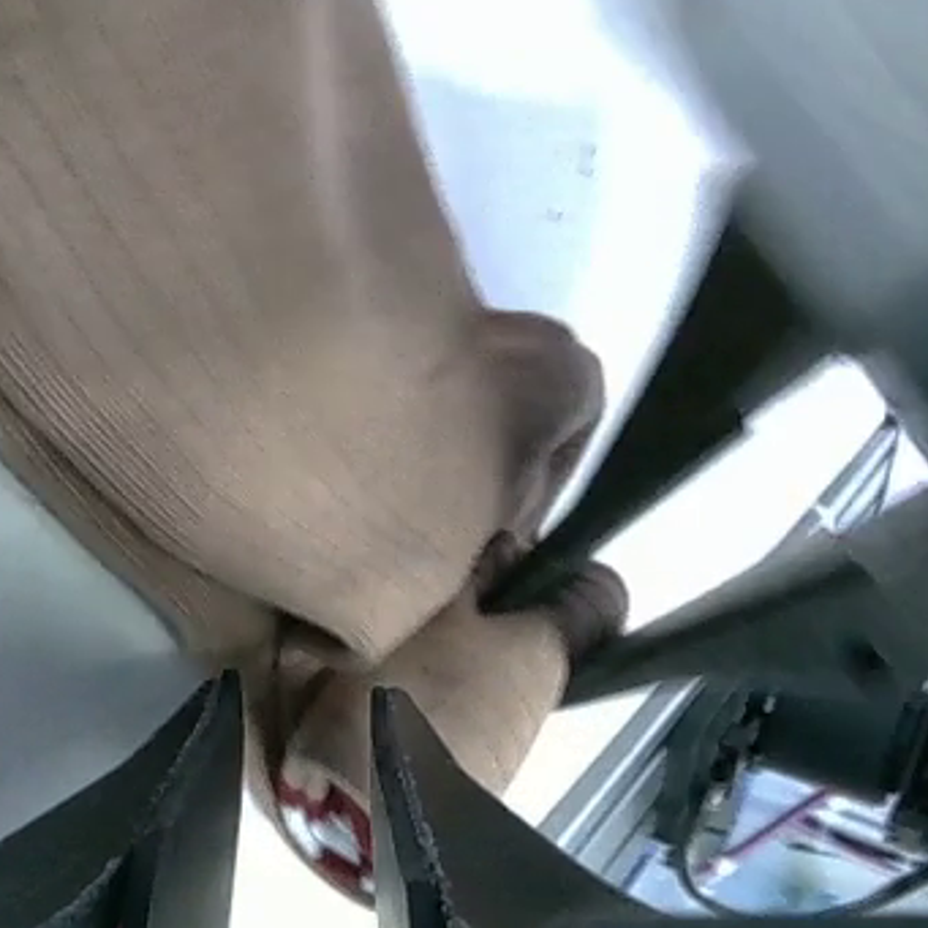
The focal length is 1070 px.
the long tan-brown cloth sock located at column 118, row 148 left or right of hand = left
